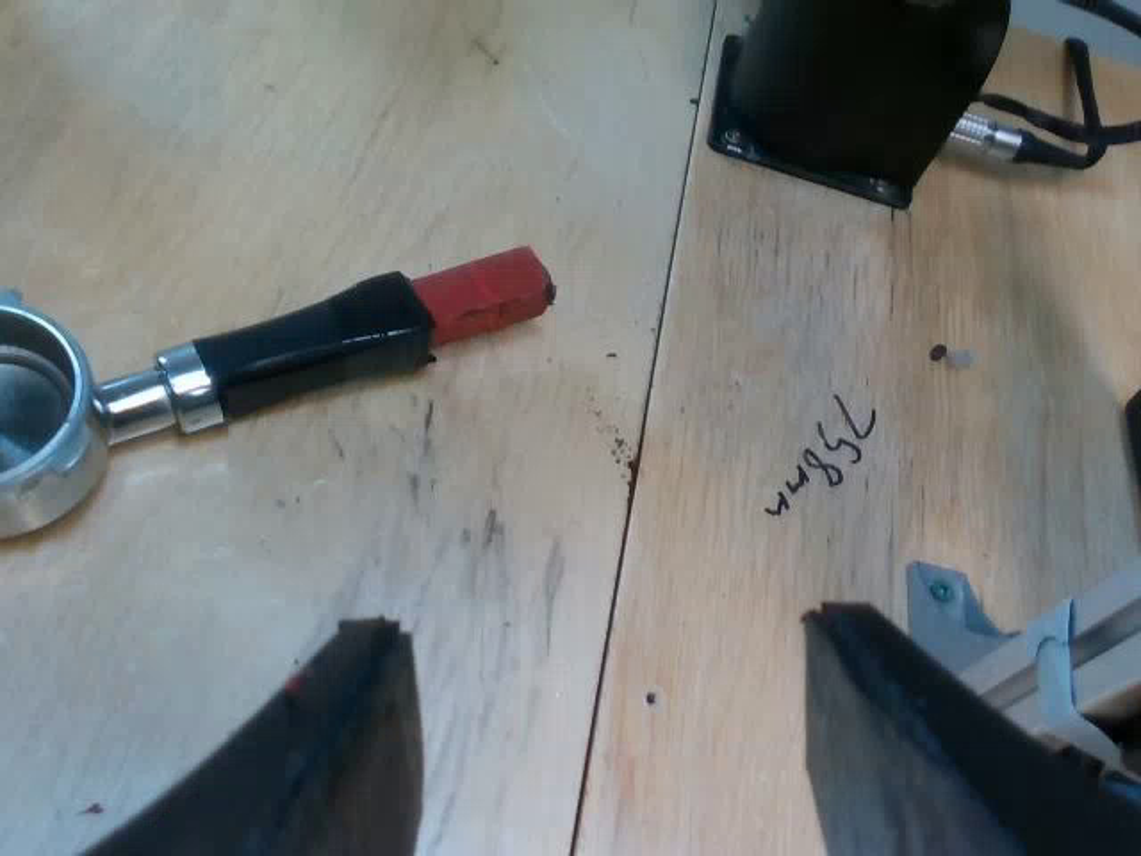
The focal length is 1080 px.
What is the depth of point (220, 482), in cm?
33.2
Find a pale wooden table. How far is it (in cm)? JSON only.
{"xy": [357, 161], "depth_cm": 41.7}
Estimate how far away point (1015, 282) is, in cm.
47.6
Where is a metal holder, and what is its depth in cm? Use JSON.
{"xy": [268, 353], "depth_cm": 33.1}
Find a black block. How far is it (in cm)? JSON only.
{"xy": [856, 90], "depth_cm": 44.2}
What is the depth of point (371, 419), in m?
0.357
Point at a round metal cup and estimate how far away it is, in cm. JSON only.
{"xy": [40, 437], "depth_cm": 30.6}
